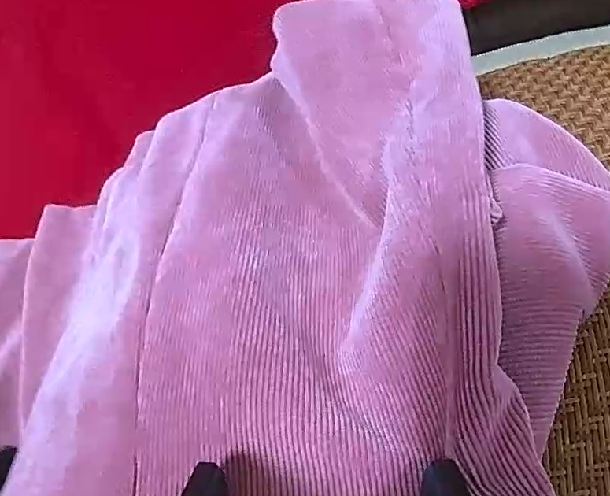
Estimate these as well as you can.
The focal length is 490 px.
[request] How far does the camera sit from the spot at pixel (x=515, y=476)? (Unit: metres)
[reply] 0.093 m
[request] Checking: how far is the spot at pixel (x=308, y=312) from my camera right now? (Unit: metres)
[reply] 0.141 m
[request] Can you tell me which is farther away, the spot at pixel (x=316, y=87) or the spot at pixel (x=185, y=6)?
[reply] The spot at pixel (x=185, y=6)
